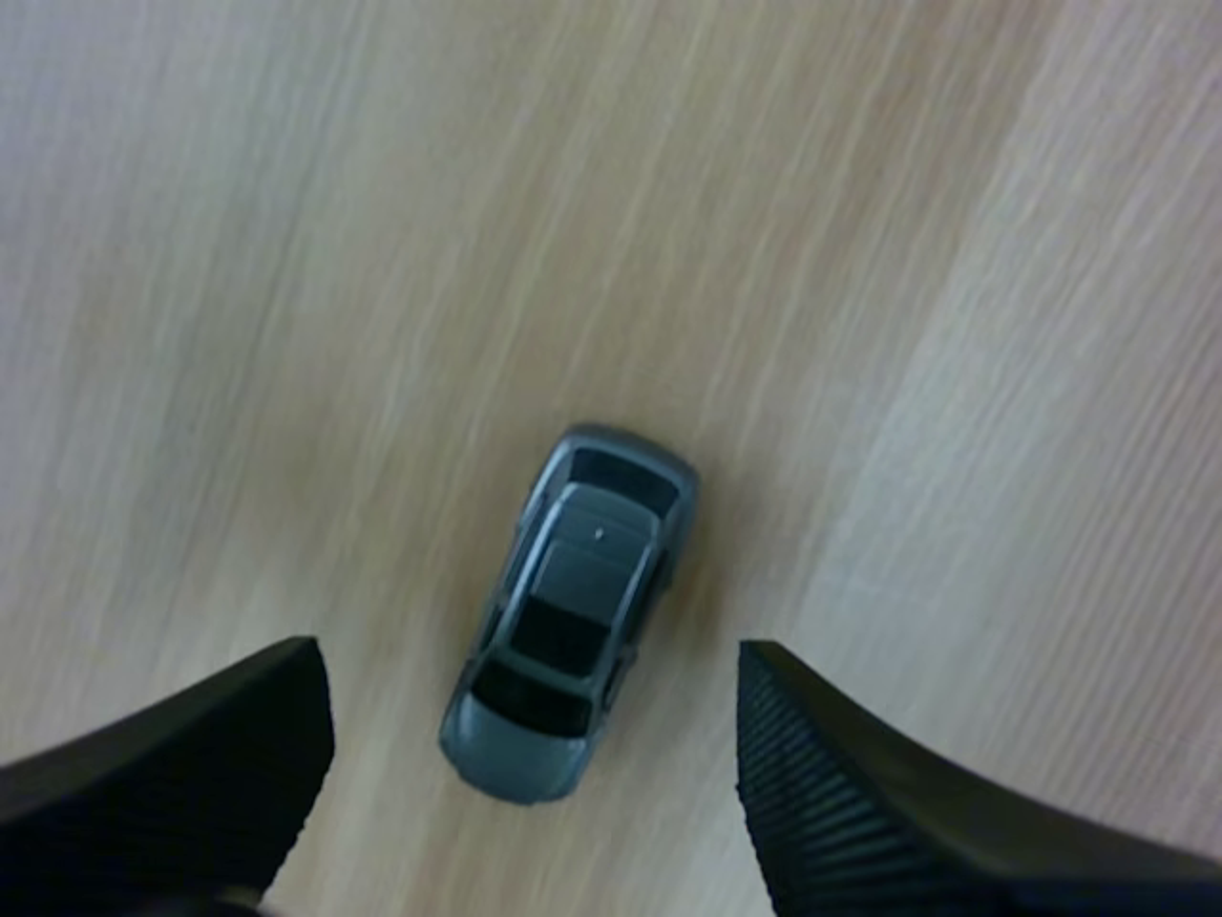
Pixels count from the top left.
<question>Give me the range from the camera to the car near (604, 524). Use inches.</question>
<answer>Approximately 4.7 in.</answer>
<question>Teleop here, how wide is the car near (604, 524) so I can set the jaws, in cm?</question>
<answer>Just about 2.6 cm.</answer>
